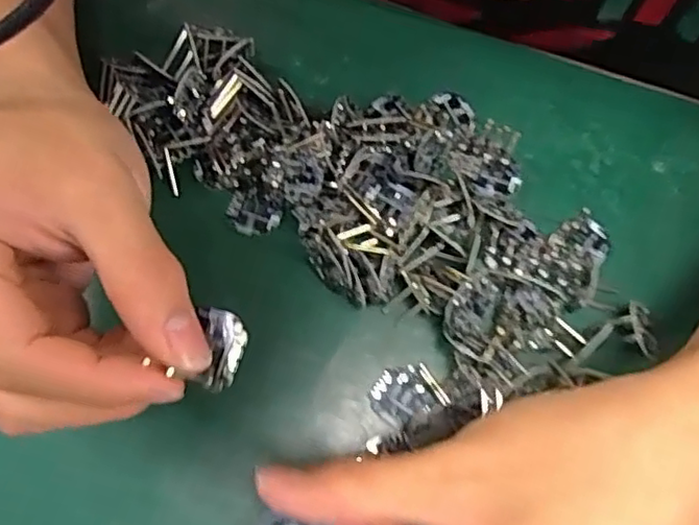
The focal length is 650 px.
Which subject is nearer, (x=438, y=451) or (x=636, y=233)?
(x=438, y=451)

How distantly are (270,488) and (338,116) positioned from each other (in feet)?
0.537

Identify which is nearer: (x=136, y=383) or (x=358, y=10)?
(x=136, y=383)

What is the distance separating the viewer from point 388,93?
30.9cm

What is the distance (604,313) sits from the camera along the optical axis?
286 mm

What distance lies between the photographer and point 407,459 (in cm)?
17.9

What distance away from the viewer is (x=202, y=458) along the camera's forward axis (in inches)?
10.02

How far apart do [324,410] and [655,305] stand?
0.483ft

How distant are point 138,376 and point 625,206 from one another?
0.228 m

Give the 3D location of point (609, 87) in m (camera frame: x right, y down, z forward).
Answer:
(0.117, -0.079, 0.312)

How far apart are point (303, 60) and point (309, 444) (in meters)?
0.174

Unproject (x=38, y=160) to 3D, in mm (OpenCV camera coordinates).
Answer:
(-86, -28, 175)

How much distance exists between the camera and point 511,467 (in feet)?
0.544

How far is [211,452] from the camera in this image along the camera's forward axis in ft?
0.840

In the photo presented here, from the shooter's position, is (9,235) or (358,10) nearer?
(9,235)

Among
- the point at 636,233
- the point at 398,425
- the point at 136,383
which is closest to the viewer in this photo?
the point at 136,383

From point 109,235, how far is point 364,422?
137 mm

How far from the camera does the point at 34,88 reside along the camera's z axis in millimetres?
197

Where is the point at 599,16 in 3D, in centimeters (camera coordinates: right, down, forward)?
(10.6, -10.5, 29.7)

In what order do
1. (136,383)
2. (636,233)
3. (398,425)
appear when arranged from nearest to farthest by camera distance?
(136,383) → (398,425) → (636,233)

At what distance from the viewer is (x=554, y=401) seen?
0.181 meters

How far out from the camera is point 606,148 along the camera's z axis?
0.306 m

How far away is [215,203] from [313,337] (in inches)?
2.92
